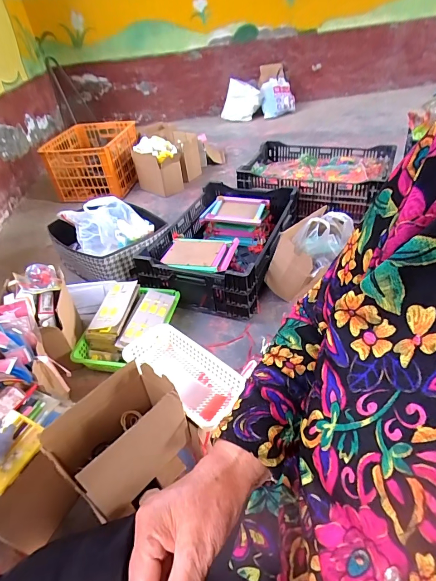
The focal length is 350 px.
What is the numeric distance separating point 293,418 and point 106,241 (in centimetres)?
118.9

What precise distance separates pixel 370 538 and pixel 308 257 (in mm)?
893

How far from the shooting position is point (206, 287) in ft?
3.655

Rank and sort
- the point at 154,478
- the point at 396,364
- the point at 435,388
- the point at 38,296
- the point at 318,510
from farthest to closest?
1. the point at 38,296
2. the point at 154,478
3. the point at 318,510
4. the point at 396,364
5. the point at 435,388

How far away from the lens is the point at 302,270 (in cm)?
105.0

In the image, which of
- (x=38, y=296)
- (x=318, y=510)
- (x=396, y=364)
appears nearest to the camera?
(x=396, y=364)

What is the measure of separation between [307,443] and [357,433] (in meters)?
0.056

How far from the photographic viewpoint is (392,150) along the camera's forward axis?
60.96 inches

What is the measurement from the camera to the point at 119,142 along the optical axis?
2.203m

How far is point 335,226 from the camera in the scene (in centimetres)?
110.2

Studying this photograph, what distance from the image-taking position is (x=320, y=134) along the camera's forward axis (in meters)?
2.533

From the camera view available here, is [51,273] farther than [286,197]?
No

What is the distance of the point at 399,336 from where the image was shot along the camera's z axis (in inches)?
8.22

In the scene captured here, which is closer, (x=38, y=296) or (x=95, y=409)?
(x=95, y=409)

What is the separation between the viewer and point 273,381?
33.6 cm

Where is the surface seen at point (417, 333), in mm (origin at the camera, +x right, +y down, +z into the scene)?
(113, 24, 199)

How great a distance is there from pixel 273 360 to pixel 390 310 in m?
0.163

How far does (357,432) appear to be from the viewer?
0.725 feet

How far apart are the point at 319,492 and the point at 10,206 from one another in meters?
2.379

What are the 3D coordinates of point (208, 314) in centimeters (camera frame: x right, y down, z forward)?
(-3.1, 8.0, 117.9)

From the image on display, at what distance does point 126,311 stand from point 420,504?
966 mm

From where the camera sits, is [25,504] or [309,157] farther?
[309,157]

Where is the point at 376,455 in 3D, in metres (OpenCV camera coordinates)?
(0.093, 0.097, 0.206)
